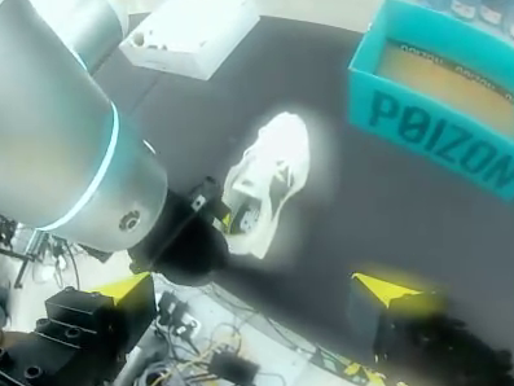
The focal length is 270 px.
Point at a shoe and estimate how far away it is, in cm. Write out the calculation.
Position in the image: (271, 178)
Opposite edges: (232, 166), (290, 198)
Size in the image = sqrt((290 - 232)^2 + (198 - 166)^2) = 66 px
True size: about 11.8 cm
Distance from the camera = focal length * true size / size in the image = 270 * 11.8 / 66 = 48.3 cm
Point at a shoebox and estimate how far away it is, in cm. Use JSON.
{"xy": [452, 118], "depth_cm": 33.7}
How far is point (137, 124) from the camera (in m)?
0.707
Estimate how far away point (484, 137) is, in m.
0.313
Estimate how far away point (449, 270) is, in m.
0.374
